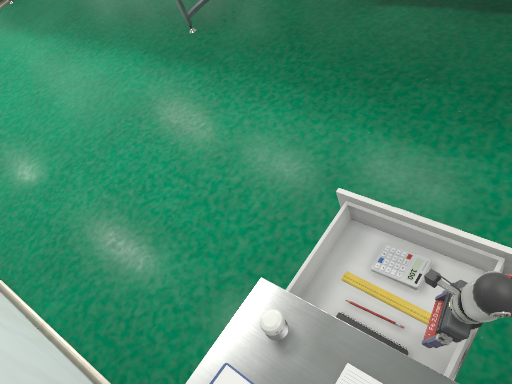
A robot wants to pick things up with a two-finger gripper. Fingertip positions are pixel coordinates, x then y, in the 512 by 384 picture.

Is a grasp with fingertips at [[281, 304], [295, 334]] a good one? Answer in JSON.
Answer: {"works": false, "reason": "slips"}

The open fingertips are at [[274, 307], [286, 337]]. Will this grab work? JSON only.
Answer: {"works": true}

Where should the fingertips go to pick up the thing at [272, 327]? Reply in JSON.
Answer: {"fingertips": [[261, 335], [287, 315]]}

